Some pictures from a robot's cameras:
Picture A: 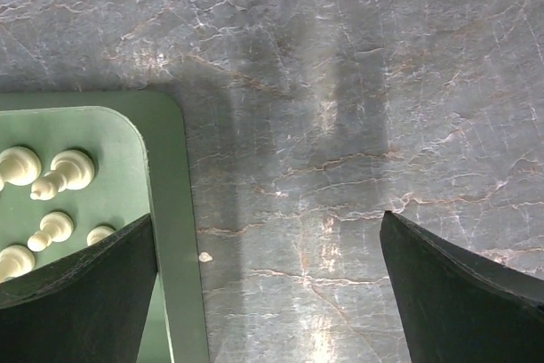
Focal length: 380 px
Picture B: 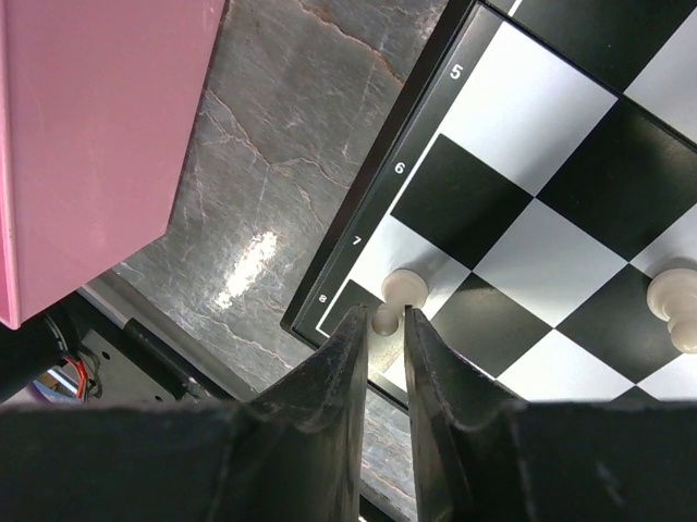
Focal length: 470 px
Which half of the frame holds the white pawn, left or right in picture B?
right
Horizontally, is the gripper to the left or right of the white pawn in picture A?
right
